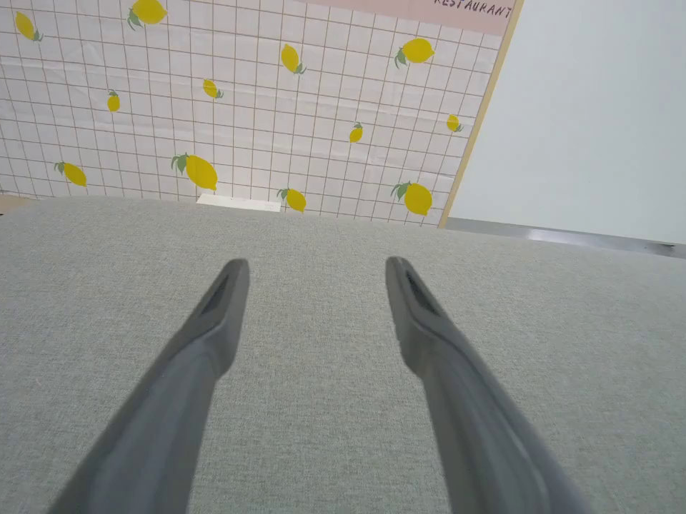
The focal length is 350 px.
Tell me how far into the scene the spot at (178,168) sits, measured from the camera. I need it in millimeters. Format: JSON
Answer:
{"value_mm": 870}
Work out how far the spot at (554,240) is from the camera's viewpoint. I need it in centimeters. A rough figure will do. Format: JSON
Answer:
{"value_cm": 131}
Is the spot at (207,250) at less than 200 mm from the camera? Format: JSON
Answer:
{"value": false}
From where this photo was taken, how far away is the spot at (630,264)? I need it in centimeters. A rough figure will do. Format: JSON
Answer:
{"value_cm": 49}
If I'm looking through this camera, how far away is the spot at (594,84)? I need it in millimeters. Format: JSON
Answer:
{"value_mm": 1044}
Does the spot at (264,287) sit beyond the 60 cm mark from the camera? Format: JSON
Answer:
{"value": false}
